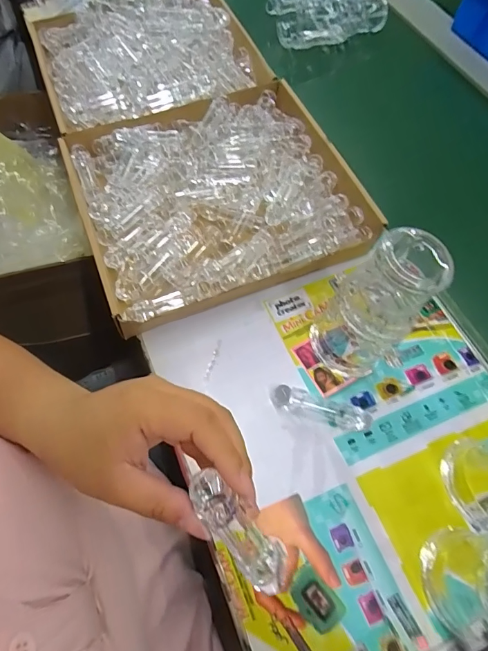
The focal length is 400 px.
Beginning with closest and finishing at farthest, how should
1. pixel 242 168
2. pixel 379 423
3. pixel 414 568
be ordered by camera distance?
pixel 414 568
pixel 379 423
pixel 242 168

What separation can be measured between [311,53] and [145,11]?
1.011 feet

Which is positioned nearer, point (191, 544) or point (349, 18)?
point (191, 544)

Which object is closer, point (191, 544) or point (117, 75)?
point (191, 544)

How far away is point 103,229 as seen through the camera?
438 millimetres

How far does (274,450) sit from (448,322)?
244 mm

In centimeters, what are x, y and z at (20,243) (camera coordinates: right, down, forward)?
(-41.0, -15.0, 69.0)

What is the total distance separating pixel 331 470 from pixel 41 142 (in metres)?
0.808

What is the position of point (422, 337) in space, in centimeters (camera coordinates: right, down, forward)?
(19.2, 1.0, 46.7)

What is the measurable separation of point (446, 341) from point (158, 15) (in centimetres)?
60.0

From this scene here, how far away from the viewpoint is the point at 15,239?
2.239 ft

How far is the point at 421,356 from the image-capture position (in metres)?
0.459

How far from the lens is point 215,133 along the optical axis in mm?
484

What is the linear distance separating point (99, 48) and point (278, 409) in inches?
22.31

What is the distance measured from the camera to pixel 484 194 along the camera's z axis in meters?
0.781

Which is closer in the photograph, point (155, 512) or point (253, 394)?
point (155, 512)

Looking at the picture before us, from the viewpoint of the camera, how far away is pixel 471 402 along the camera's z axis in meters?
0.444

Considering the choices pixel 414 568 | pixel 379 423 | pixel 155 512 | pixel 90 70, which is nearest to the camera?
pixel 155 512

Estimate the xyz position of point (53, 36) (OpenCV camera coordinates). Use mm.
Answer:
(-292, -443, 561)

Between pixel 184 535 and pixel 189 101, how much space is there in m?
0.532

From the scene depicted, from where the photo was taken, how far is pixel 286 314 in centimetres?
46.6

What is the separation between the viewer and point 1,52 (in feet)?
2.428

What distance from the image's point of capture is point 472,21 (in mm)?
700
